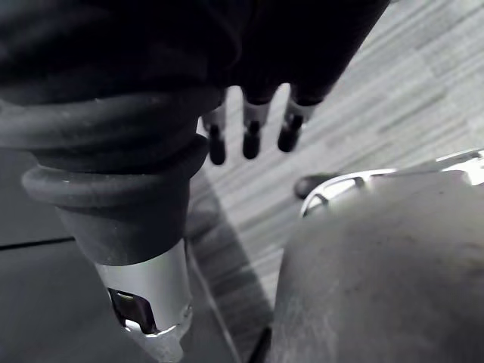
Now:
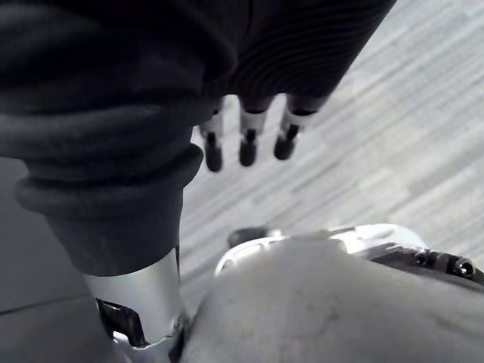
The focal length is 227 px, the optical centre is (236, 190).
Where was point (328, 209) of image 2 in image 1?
[424, 154]
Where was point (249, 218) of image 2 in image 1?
[321, 163]
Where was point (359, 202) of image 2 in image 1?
[468, 145]
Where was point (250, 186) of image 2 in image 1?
[325, 126]
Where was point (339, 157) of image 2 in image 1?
[447, 88]
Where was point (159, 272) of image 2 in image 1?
on the gripper
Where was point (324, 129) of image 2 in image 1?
[429, 52]
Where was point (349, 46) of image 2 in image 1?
on the gripper
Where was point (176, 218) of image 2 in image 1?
on the gripper
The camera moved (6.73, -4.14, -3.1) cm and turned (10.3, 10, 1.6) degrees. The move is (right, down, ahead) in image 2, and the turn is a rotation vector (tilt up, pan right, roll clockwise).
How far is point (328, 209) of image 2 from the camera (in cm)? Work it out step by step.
In image 1: (424, 154)
Lens distortion: small
Without the rotation = (424, 154) rotated by (-10.3, -10, -1.6) degrees = (363, 193)
Parallax in x = 363 - 328 = 35 px
Pixels from centre = 363 - 236 = 127 px
Depth = (focal length * move right - pixels from centre * move ahead) / parallax = (227 * 6.73 - 127 * (-3.1)) / 35 = (1527.71 - (-393.7)) / 35 = 1921.41 / 35 = 54.9 cm
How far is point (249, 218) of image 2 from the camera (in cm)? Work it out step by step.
In image 1: (321, 163)
Lens distortion: small
Without the rotation = (321, 163) rotated by (-10.3, -10, -1.6) degrees = (278, 203)
Parallax in x = 278 - 249 = 29 px
Pixels from centre = 278 - 236 = 42 px
Depth = (focal length * move right - pixels from centre * move ahead) / parallax = (227 * 6.73 - 42 * (-3.1)) / 29 = (1527.71 - (-130.2)) / 29 = 1657.91 / 29 = 57.2 cm
